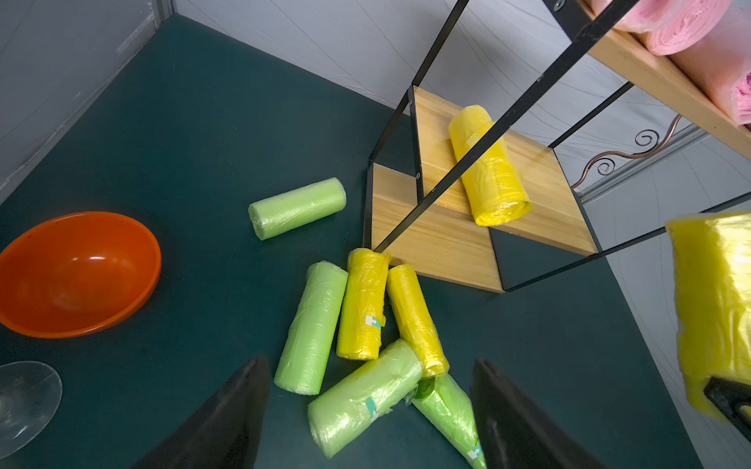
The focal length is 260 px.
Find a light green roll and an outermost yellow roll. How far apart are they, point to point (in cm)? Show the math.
Light green roll: pixel (282, 212), depth ~ 35.7 cm
Outermost yellow roll: pixel (418, 333), depth ~ 34.3 cm
Gap in the image plane ~ 23.4 cm
Depth gap = 35.7 - 34.3 = 1.4 cm
Total distance = sqrt(gap in the image plane**2 + depth gap**2) = sqrt(23.4**2 + 1.4**2) = 23.4 cm
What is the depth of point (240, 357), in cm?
29.9
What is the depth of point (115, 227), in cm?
26.8
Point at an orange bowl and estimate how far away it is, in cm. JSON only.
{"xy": [82, 266], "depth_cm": 26.4}
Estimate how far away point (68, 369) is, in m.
0.243
